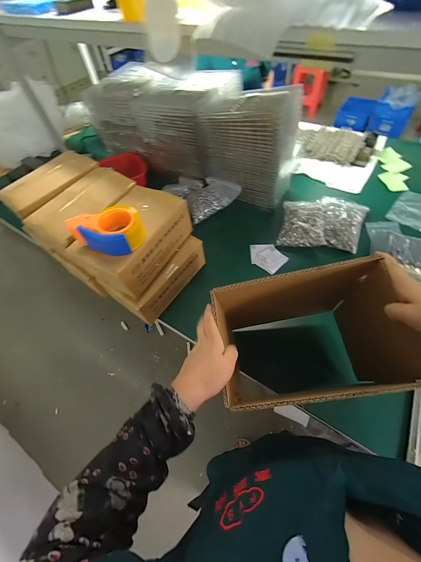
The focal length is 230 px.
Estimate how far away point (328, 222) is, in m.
0.758
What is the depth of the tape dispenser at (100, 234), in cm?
50.3
